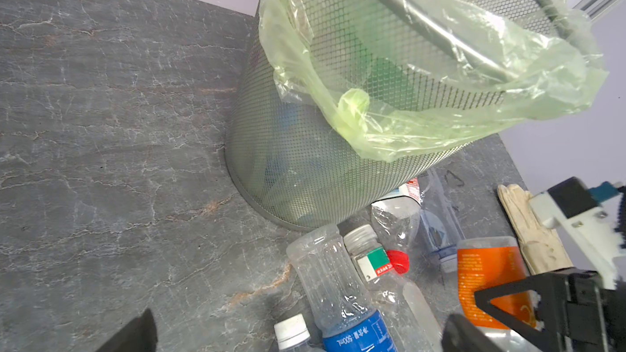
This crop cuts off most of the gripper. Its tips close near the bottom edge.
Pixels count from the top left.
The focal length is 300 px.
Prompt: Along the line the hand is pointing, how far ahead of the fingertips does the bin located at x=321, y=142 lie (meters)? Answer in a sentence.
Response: Measured along the approach axis, the fingertips are short of the bin located at x=321, y=142 by 0.162 m.

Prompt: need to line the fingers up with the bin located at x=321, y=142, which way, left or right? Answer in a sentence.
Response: The bin located at x=321, y=142 is positioned to the gripper's right.

